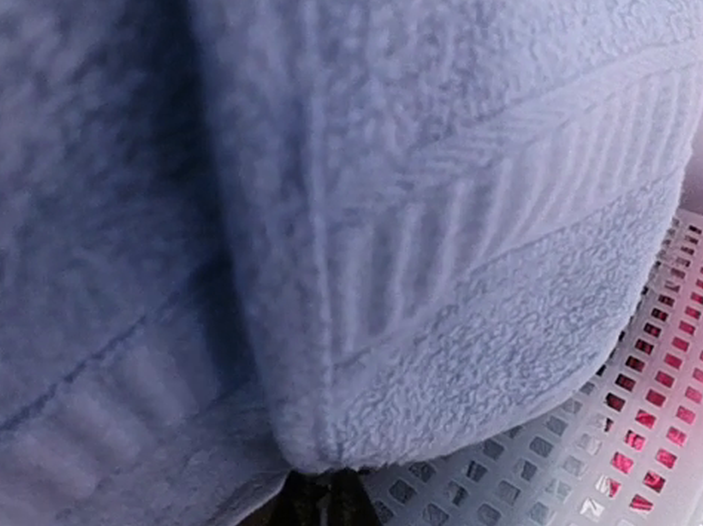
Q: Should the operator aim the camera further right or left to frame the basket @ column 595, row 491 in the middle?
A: Right
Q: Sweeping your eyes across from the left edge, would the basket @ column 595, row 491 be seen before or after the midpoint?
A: After
